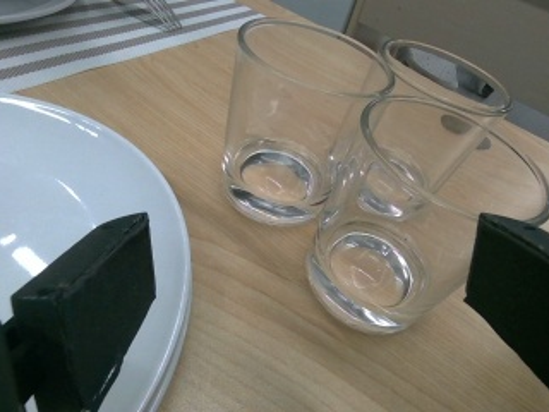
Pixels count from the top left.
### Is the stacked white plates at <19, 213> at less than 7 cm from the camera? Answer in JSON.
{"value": false}

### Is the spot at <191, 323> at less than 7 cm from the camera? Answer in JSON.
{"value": false}

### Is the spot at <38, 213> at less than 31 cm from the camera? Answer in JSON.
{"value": true}

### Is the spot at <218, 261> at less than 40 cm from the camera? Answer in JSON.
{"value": true}

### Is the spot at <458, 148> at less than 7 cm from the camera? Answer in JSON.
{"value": false}

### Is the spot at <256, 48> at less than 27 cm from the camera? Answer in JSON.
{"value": true}

